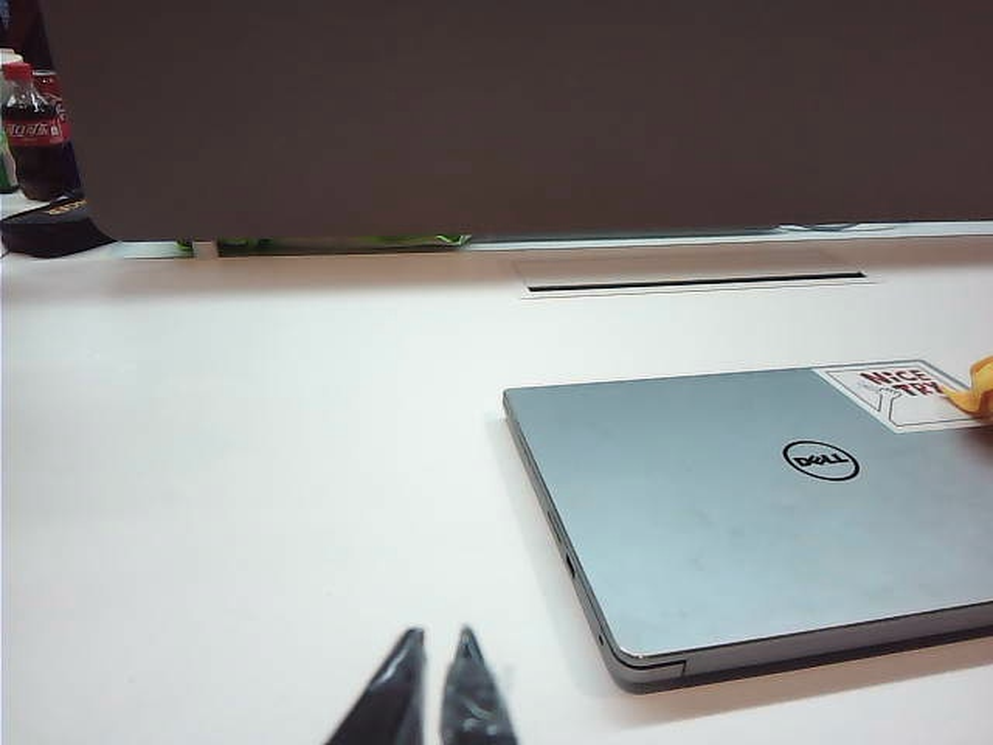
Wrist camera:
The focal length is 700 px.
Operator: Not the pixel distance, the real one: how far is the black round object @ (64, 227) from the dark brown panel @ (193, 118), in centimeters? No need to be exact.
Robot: 19 cm
